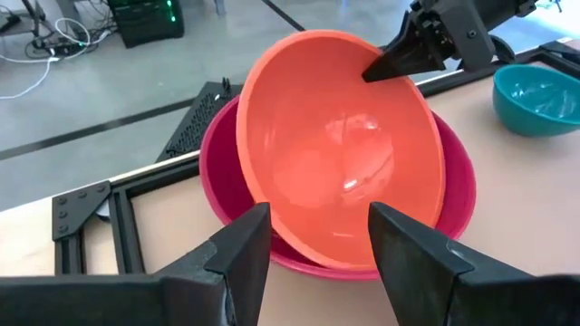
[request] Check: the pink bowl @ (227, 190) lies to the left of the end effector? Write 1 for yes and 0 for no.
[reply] 1
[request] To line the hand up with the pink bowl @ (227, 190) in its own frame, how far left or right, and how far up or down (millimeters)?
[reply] 72 to the left and 60 down
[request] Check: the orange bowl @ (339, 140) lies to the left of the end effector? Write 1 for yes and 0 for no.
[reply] 0
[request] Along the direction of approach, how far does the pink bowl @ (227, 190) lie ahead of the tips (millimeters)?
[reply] 153
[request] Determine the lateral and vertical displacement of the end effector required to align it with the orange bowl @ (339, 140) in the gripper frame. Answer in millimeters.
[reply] 40 to the right and 29 down
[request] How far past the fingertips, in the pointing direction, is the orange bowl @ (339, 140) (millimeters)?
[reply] 215
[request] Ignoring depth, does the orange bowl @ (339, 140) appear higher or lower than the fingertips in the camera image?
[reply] higher
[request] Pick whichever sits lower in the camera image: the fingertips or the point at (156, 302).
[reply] the point at (156, 302)
